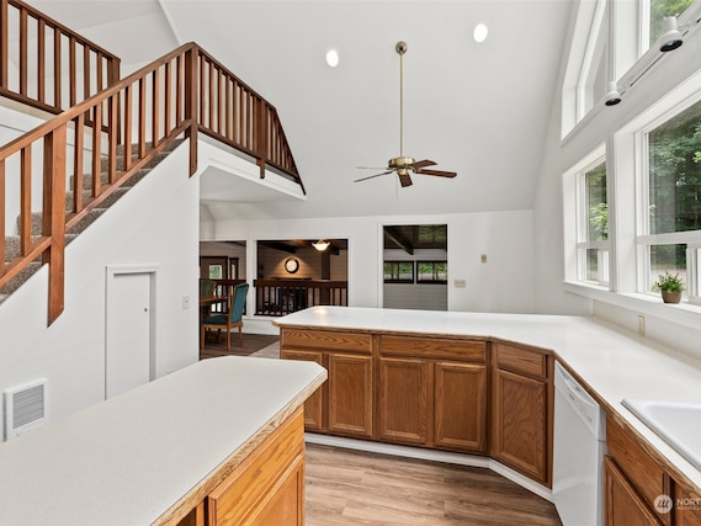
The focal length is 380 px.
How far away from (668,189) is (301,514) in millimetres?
2586

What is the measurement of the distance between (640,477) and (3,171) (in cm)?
269

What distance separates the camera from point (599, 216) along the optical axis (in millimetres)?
3163

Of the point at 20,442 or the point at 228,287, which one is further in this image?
the point at 228,287

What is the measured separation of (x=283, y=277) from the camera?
34.9 ft

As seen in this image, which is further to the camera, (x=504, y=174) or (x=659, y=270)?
(x=504, y=174)

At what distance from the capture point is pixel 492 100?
13.2 feet

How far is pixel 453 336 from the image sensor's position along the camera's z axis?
2.58m

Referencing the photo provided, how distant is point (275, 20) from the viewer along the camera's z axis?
3919 millimetres

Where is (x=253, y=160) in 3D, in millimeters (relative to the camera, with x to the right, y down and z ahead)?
(-1347, -1415, 5271)

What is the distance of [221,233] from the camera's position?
270 inches

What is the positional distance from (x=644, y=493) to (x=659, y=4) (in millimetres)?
2607

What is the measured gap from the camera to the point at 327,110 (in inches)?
177

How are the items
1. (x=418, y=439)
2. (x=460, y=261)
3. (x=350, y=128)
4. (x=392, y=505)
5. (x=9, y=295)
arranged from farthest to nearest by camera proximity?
(x=460, y=261), (x=350, y=128), (x=418, y=439), (x=392, y=505), (x=9, y=295)

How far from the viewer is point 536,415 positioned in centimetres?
223

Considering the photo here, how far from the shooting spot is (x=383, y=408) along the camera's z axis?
9.09 ft

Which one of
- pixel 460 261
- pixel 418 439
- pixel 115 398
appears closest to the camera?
pixel 115 398

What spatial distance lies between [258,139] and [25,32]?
2125mm

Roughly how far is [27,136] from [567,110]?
4.07 meters

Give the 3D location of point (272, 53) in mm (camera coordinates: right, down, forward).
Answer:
(-850, -2292, 4169)

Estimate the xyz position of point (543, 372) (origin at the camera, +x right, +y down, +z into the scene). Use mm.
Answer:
(1097, 622, 2161)

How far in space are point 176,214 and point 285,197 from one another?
8.09 ft

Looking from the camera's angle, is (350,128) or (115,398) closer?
(115,398)
